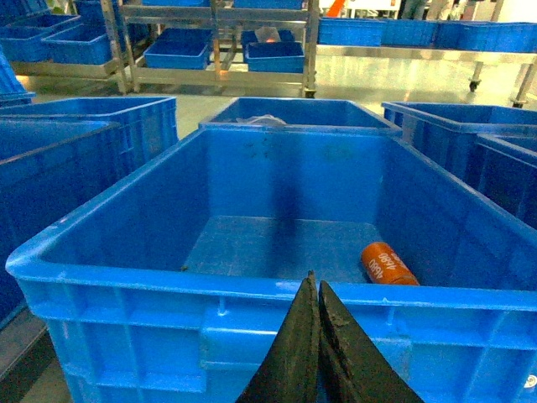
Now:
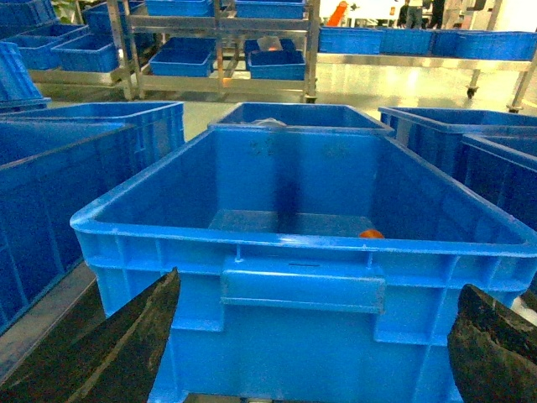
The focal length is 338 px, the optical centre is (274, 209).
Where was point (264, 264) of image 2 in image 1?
[255, 318]
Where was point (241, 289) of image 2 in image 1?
[225, 351]
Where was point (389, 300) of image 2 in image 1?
[413, 358]
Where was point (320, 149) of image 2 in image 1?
[322, 151]
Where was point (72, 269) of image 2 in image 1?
hidden
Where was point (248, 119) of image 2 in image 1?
[245, 115]
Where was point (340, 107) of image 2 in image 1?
[341, 103]
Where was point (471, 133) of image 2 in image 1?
[486, 132]
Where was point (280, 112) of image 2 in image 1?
[278, 108]
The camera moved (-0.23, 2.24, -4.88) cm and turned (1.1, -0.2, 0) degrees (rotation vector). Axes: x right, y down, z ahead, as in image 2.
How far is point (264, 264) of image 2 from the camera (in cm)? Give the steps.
Same point in image 1: (255, 318)
Lens distortion: small
Without the rotation = (255, 318) rotated by (-1.1, 0.2, 0) degrees = (256, 325)
Parallax in y = 325 - 264 = 61 px
Pixels from centre = 325 - 209 = 116 px
Depth = (focal length * move down - pixels from centre * move ahead) / parallax = (338 * 2.24 - 116 * (-4.88)) / 61 = (757.12 - (-566.08)) / 61 = 1323.2 / 61 = 21.7 cm
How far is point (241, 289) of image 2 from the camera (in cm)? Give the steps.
Same point in image 1: (225, 351)
Lens distortion: small
Without the rotation = (225, 351) rotated by (-1.1, 0.2, 0) degrees = (226, 359)
Parallax in y = 359 - 289 = 70 px
Pixels from centre = 359 - 209 = 150 px
Depth = (focal length * move down - pixels from centre * move ahead) / parallax = (338 * 2.24 - 150 * (-4.88)) / 70 = (757.12 - (-732)) / 70 = 1489.12 / 70 = 21.3 cm
